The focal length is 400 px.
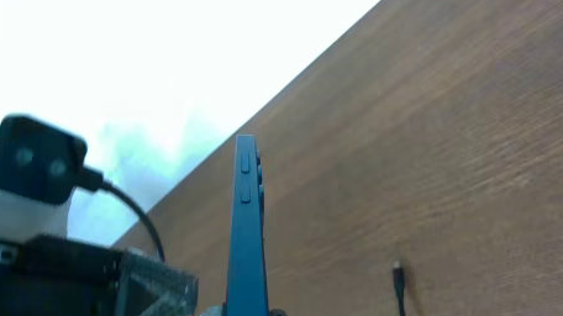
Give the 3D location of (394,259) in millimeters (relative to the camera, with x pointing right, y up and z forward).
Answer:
(103, -94, 369)

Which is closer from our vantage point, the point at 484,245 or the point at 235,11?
the point at 484,245

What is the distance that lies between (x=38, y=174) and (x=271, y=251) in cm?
32.7

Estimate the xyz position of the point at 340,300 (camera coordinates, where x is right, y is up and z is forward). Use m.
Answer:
(0.059, -0.144, 0.402)

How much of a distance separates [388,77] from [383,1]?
0.305 feet

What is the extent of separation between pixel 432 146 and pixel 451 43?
3.79 inches

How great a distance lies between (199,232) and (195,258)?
42 mm

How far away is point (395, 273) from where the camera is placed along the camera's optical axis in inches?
14.19

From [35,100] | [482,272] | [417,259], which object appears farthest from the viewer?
[35,100]

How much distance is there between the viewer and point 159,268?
0.20m

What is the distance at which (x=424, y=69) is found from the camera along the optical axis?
1.301 ft

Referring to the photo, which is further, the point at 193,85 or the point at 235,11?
the point at 193,85

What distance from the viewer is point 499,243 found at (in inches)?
12.08

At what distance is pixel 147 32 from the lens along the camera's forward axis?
437 mm

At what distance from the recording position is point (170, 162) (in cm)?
66.4

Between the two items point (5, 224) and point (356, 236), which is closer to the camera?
point (5, 224)

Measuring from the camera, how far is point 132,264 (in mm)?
215

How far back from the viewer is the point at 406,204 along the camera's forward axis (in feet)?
1.23

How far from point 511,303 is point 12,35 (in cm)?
51.3

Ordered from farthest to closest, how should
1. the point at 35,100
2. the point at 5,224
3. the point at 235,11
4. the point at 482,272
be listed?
the point at 35,100, the point at 235,11, the point at 482,272, the point at 5,224

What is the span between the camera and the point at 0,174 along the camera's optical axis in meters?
0.20

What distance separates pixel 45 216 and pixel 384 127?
316mm

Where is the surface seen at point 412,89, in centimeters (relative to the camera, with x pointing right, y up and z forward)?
(12.7, 6.6, 40.1)
